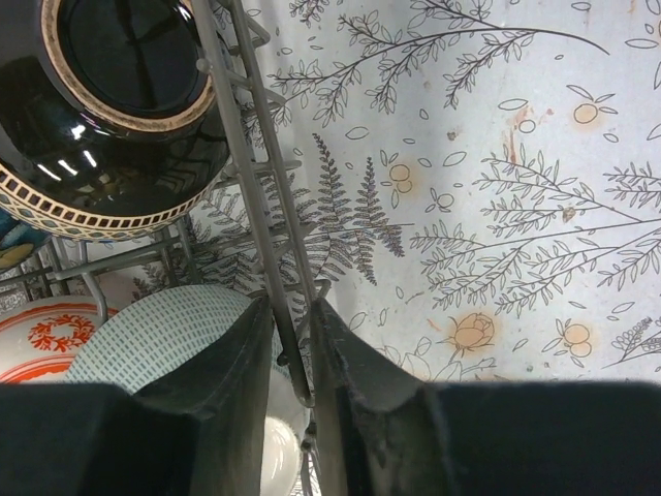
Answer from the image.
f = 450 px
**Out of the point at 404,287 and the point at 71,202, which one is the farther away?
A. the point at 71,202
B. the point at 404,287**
B

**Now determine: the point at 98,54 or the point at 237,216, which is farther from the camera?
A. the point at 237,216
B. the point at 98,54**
A

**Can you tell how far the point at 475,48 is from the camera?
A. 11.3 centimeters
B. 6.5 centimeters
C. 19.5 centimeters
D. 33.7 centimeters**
C

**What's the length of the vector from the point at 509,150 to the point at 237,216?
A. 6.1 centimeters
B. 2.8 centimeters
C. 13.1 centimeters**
C

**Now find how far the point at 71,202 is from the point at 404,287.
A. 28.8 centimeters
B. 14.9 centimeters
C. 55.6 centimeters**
B

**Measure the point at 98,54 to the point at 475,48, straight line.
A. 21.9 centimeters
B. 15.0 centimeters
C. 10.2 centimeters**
B

